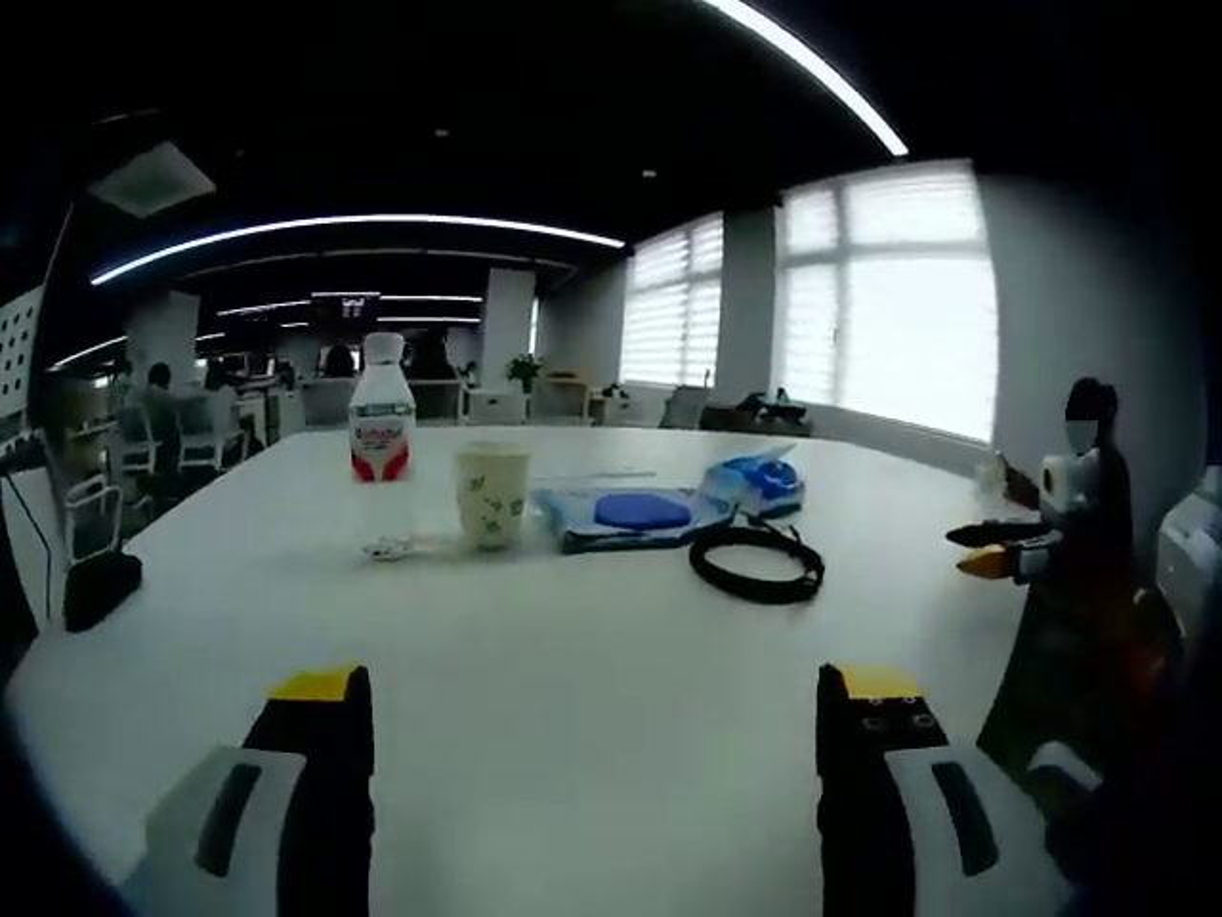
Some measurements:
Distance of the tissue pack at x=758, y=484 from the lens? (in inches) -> 19.2 inches
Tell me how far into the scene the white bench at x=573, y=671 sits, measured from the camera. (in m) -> 0.207 metres
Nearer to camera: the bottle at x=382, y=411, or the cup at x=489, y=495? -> the cup
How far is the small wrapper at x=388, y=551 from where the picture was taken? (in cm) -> 32.0 centimetres
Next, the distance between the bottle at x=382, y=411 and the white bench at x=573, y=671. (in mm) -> 460 millimetres
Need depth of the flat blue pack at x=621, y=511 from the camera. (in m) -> 0.434 metres
